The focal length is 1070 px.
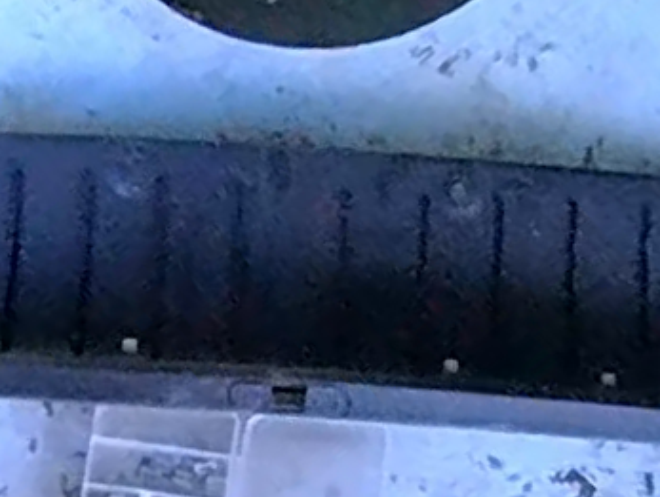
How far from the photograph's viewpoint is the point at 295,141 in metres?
0.87

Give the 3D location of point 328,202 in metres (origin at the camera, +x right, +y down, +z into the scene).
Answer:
(-0.002, -0.033, 0.782)

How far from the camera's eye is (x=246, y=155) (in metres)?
0.79

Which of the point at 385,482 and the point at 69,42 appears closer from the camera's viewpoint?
the point at 385,482

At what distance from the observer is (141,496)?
29.35 inches

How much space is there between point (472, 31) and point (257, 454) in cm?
40.3

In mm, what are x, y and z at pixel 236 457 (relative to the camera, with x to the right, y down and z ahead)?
(-67, 150, 759)

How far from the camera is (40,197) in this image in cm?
78.2

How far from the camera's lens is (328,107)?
0.88m

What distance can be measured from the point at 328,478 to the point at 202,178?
0.780 feet

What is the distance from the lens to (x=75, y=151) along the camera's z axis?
785 millimetres

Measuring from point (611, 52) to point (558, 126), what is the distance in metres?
0.09

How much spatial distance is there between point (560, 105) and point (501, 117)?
5.2 centimetres

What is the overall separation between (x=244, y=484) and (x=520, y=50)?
434 millimetres

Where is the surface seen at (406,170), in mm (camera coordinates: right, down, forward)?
(54, -56, 797)

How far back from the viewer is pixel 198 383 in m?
0.69

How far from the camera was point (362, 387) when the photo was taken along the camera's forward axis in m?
0.70

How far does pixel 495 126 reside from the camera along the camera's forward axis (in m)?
0.90

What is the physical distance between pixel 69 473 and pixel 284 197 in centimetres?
25.5
